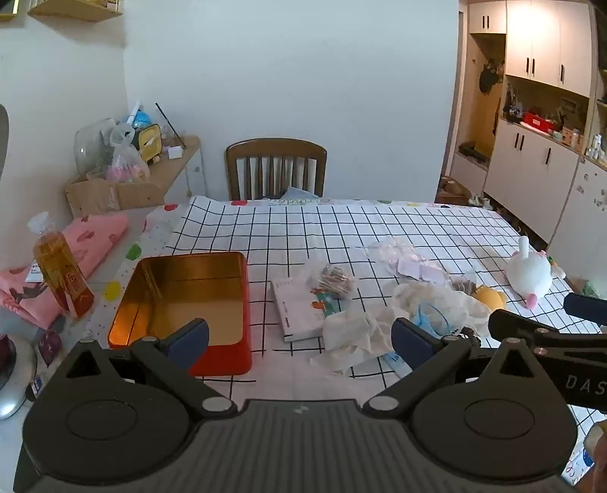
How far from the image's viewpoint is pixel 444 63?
107.2cm

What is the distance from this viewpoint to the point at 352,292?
17.27 inches

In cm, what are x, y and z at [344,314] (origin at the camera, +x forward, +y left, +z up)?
(38.2, -6.0, -8.4)

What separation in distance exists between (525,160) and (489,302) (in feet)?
7.588

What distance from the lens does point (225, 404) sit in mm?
62

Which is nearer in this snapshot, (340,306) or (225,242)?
(340,306)

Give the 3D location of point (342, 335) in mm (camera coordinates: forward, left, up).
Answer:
(359, -55, -107)

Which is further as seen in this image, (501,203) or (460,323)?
(501,203)

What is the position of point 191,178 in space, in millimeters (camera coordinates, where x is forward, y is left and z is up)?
(1044, 433, 293)

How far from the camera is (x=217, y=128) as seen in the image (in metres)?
1.184

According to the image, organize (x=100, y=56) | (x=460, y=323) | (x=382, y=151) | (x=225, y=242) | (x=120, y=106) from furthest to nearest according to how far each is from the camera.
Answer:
(x=382, y=151) > (x=120, y=106) > (x=100, y=56) > (x=225, y=242) > (x=460, y=323)

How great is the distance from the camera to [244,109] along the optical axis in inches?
45.26

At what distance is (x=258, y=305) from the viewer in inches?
17.18

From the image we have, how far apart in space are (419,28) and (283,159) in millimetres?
968

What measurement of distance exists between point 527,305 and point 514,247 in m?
0.245

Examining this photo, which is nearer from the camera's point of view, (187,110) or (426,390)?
(426,390)

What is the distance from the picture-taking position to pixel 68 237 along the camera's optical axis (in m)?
0.562

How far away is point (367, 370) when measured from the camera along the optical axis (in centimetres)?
34.0

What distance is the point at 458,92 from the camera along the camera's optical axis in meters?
2.409

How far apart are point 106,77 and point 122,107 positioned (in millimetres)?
200

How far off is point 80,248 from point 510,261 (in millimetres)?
942

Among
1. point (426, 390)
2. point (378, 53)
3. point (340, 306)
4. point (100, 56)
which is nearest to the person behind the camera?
point (426, 390)

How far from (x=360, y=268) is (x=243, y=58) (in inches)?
42.02
